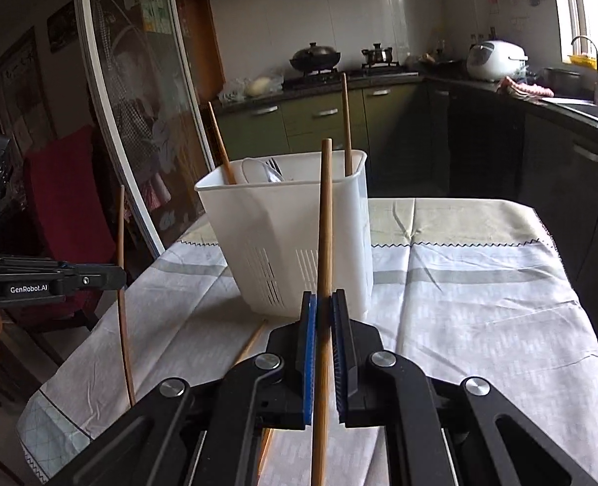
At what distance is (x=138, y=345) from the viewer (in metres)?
0.324

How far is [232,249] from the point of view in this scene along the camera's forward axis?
11.11 inches

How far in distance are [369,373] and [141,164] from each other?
1.050m

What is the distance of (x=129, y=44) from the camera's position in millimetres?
797

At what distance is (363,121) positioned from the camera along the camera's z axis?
64.60 inches

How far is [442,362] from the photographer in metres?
0.232

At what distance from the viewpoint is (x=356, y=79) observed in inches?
60.86

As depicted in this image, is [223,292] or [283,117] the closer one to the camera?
[223,292]

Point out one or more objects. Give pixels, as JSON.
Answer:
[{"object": "lighter wooden chopstick", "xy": [324, 220]}]

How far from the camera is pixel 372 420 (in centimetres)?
6.9

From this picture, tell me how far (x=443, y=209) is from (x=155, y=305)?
1.468 ft

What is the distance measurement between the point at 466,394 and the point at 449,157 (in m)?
1.695

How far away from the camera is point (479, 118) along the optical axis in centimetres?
105.2

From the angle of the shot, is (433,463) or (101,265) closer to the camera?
(433,463)

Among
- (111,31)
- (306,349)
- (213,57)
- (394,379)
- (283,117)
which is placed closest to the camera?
(394,379)

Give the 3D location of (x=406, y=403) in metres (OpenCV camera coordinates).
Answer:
(0.026, 0.040, 0.063)

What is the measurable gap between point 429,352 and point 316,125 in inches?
63.71

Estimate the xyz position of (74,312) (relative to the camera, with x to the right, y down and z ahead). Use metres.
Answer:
(-0.843, 0.268, 0.885)
